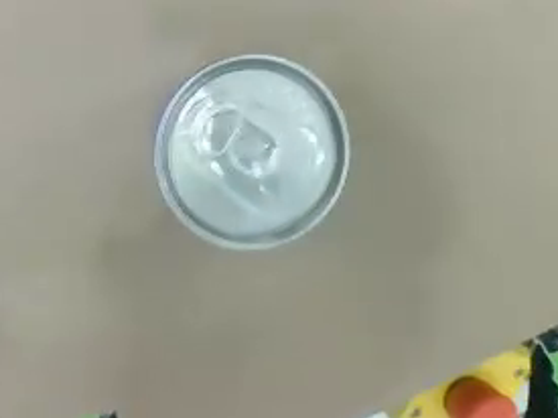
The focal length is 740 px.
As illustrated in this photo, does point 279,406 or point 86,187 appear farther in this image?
point 279,406

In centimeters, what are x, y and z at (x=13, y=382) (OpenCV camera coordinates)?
(-12.4, 8.1, 32.2)

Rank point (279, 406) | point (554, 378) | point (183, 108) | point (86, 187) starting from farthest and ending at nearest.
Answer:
point (279, 406), point (86, 187), point (183, 108), point (554, 378)

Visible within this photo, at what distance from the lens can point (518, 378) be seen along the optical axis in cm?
45.2

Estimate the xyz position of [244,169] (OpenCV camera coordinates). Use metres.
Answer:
(-0.009, -0.011, 0.195)

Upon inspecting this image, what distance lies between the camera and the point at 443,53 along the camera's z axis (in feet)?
1.096

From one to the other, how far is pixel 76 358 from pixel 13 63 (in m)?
0.136

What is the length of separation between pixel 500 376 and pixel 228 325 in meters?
0.209

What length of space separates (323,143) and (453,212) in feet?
0.546

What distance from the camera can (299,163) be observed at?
7.78 inches

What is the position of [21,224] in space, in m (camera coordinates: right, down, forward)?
(-0.114, 0.007, 0.311)

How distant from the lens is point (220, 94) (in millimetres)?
191

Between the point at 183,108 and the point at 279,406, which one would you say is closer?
the point at 183,108

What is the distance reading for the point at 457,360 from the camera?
0.361 m

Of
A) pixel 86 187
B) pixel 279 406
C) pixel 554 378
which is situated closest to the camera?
pixel 554 378

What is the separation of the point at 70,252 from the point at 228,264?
0.071 m

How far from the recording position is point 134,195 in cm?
31.9

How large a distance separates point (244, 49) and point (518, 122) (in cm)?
13.8

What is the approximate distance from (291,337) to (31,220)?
13.1 cm

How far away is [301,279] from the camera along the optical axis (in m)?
0.339

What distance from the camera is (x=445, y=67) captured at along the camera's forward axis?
1.100 ft

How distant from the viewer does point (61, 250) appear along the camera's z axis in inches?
12.47

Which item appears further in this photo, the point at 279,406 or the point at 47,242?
the point at 279,406
